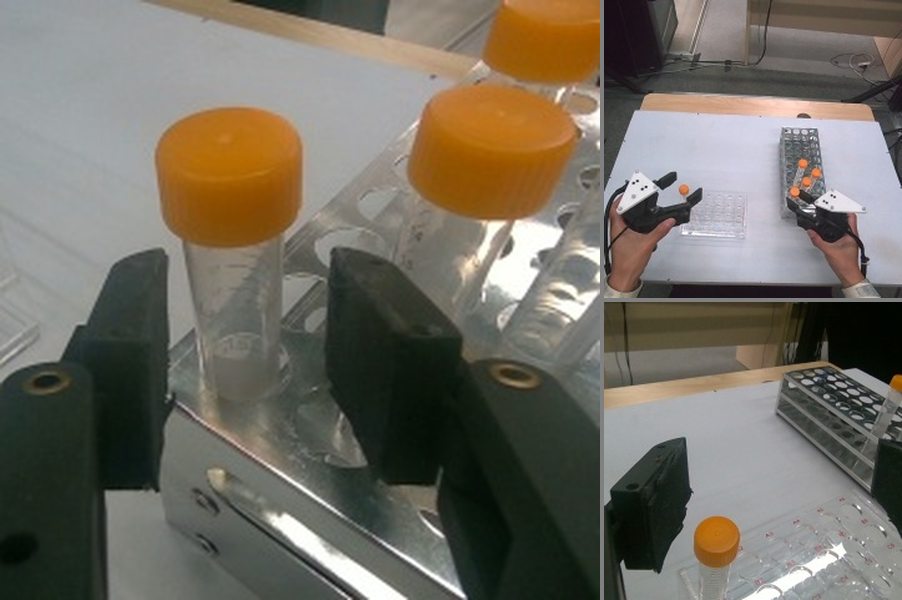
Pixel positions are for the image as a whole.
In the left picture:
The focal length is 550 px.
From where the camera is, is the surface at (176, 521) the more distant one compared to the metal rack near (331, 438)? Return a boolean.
true
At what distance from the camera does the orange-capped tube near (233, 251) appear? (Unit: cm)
Estimated at 7.8 centimeters.
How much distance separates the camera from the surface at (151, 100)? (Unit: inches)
That's 13.7 inches.
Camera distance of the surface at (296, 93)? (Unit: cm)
Roughly 36.8 centimeters from the viewpoint.
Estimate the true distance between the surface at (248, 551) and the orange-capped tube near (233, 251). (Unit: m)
~0.088 meters
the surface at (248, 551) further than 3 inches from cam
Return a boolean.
true
